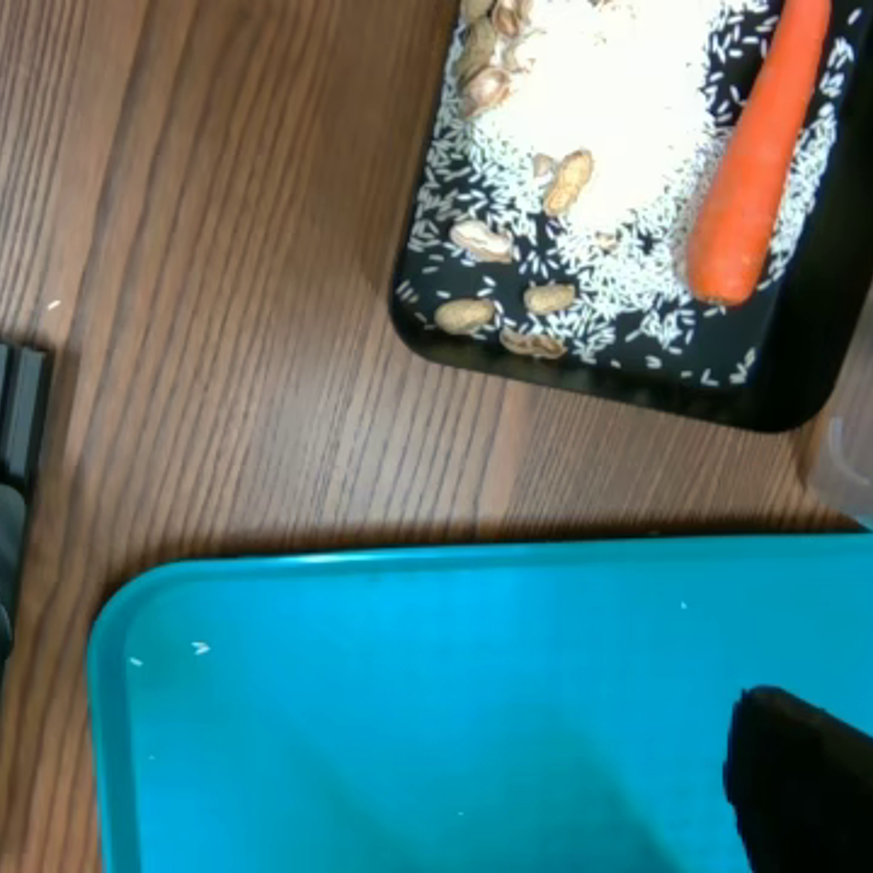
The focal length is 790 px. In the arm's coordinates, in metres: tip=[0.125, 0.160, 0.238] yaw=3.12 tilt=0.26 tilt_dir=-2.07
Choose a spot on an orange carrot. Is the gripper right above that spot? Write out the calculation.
Orange carrot: pixel (733, 229)
Where the gripper would land: (285, 386)
Gap right in the picture ≈ 0.177 m
Gap up in the picture ≈ 0.067 m
Picture right, in the arm's axes = (cos(yaw), sin(yaw)) = (cos(3.12), sin(3.12)) = (-1.000, 0.022)
Picture up, in the arm's axes = (-sin(yaw), cos(yaw)) = (-0.022, -1.000)
Move = gap right * picture right + gap up * picture up = 0.177 * (-1.000, 0.022) + 0.067 * (-0.022, -1.000) = (-0.178, -0.063) m
New position = tip + move = (0.125, 0.160) + (-0.178, -0.063) = (-0.053, 0.097) m
Distance to move = sqrt((-0.178)^2 + (-0.063)^2) = 0.189 m
Lined up (within 0.02 m)? 0.189 >= 0.02, so no
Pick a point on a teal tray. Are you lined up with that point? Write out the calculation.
Teal tray: pixel (415, 706)
Where the gripper would land: (285, 386)
Gap right in the picture ≈ 0.060 m
Gap up in the picture ≈ -0.155 m
Picture right, in the arm's axes = (cos(yaw), sin(yaw)) = (cos(3.12), sin(3.12)) = (-1.000, 0.022)
Picture up, in the arm's axes = (-sin(yaw), cos(yaw)) = (-0.022, -1.000)
Move = gap right * picture right + gap up * picture up = 0.060 * (-1.000, 0.022) + (-0.155) * (-0.022, -1.000) = (-0.057, 0.156) m
New position = tip + move = (0.125, 0.160) + (-0.057, 0.156) = (0.068, 0.316) m
Distance to move = sqrt((-0.057)^2 + 0.156^2) = 0.166 m
Lined up (within 0.02 m)? 0.166 >= 0.02, so no
